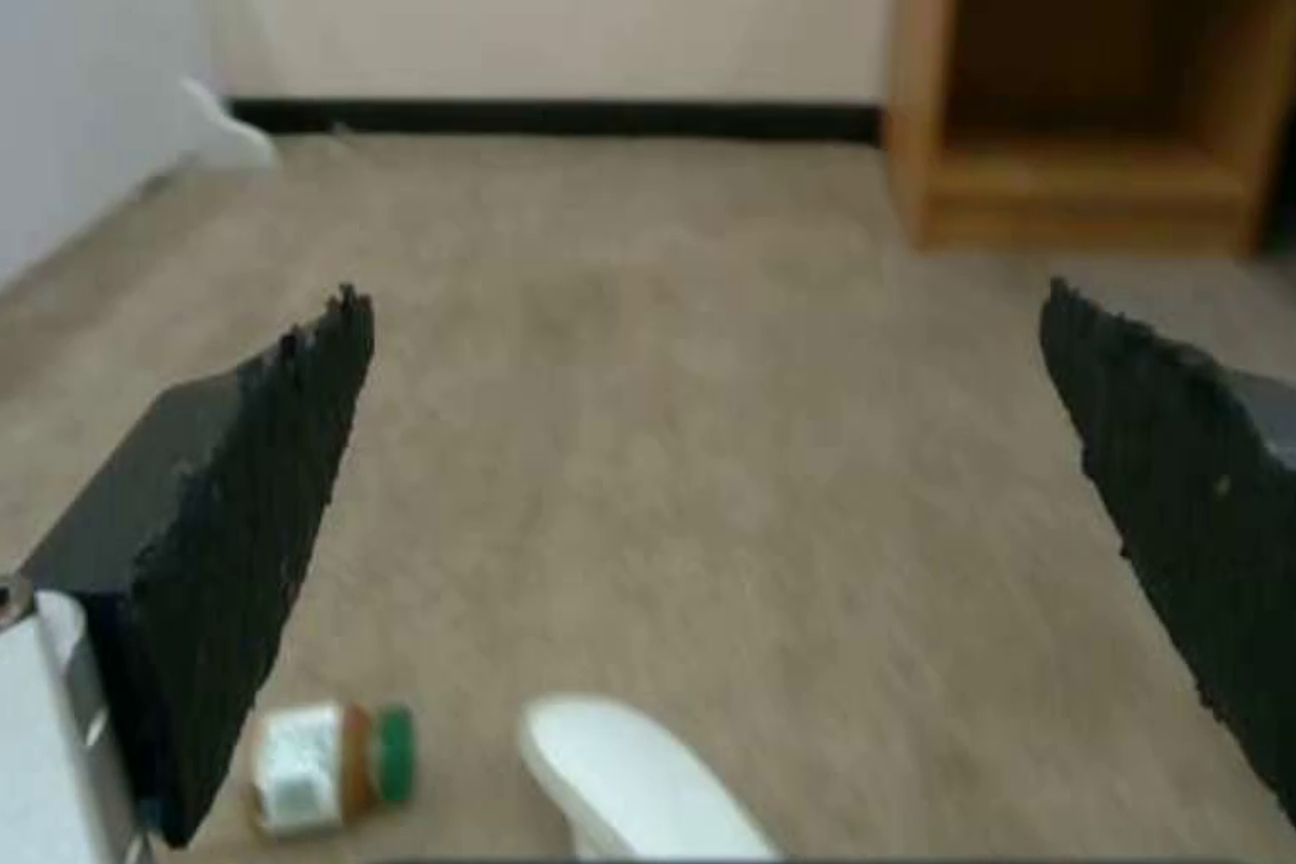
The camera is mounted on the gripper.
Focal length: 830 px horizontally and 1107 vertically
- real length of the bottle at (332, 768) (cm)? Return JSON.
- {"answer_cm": 9.4}
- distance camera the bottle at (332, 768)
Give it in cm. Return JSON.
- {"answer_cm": 49.1}
